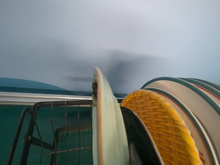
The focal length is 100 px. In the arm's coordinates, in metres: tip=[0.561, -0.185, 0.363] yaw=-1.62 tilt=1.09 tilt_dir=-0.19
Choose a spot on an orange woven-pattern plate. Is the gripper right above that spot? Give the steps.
Orange woven-pattern plate: pixel (162, 124)
Going straight down, the gripper lands at: (118, 150)
Error right in the image ≈ 0.057 m
Error up in the image ≈ 0.028 m
Image right, in the arm's axes = (cos(yaw), sin(yaw)) = (cos(-1.62), sin(-1.62)) = (-0.049, -0.999)
Image up, in the arm's axes = (-sin(yaw), cos(yaw)) = (0.999, -0.049)
Move = error right * image right + error up * image up = 0.057 * (-0.049, -0.999) + 0.028 * (0.999, -0.049) = (0.025, -0.058) m
New position = tip + move = (0.561, -0.185) + (0.025, -0.058) = (0.586, -0.243) m
Length of the move = sqrt(0.025^2 + (-0.058)^2) = 0.063 m
Lined up (within 0.02 m)? 0.063 >= 0.02, so no
